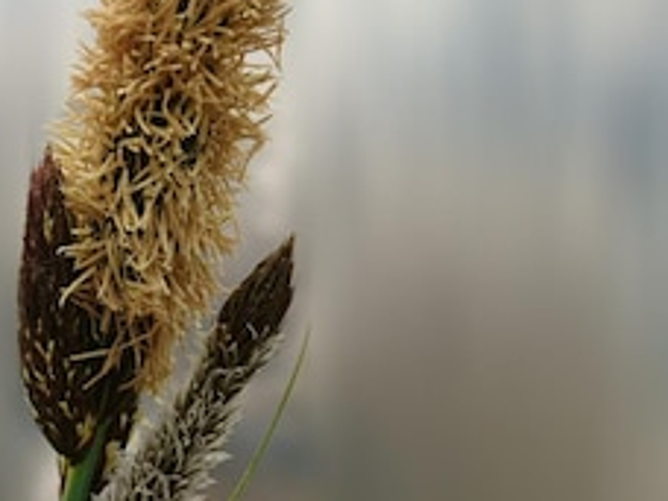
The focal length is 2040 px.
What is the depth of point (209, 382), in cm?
10.5
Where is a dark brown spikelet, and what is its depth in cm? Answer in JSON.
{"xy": [68, 332], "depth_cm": 10.2}
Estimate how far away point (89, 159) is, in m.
0.10
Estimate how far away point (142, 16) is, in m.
0.10
